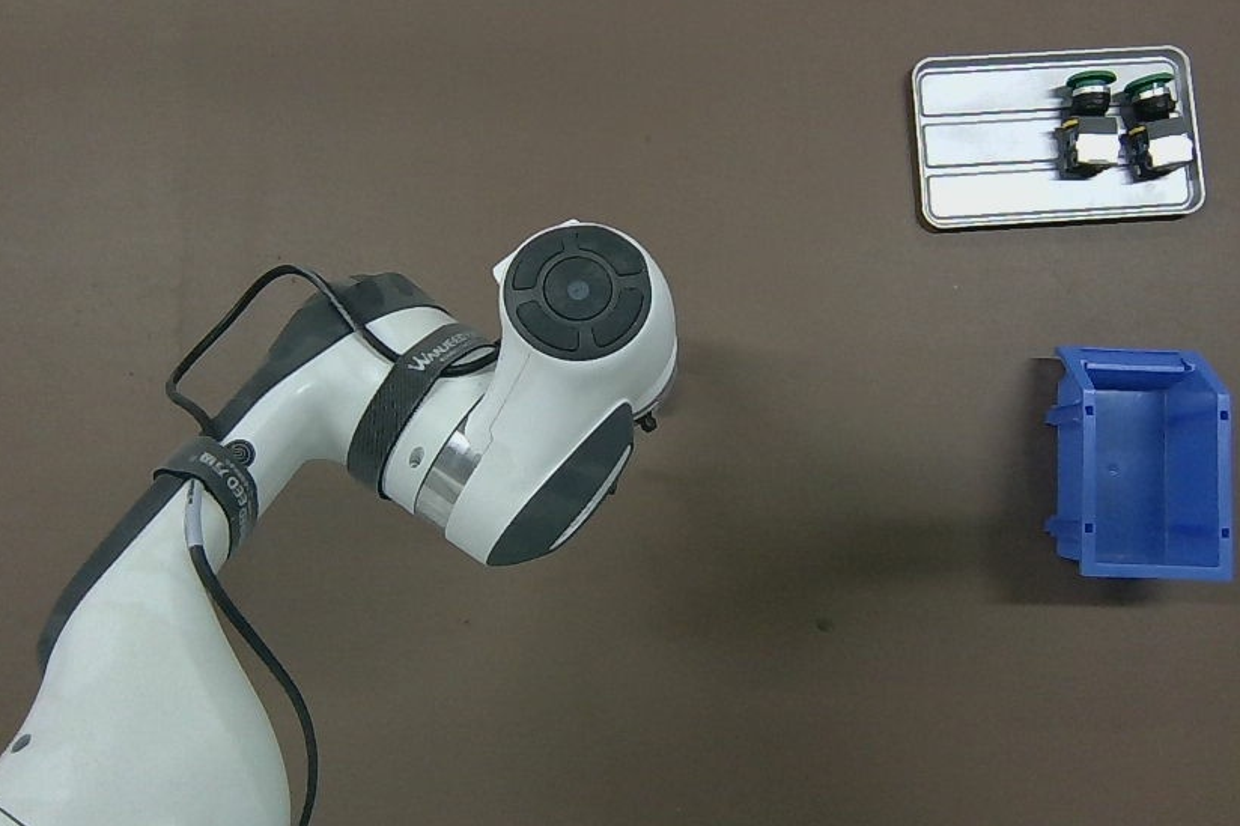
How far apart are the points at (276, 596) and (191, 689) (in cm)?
47.4
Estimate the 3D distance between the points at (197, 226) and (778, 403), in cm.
50.3
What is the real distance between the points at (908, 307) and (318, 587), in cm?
53.8
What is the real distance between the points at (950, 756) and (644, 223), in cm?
50.1
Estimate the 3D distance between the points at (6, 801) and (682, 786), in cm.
56.0
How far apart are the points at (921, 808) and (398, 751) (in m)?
0.421
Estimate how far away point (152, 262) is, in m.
0.852
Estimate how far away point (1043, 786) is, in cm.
82.4
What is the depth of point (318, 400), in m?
0.501
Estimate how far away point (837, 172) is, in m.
0.876
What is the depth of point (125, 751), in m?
0.365
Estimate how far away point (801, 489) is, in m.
0.846
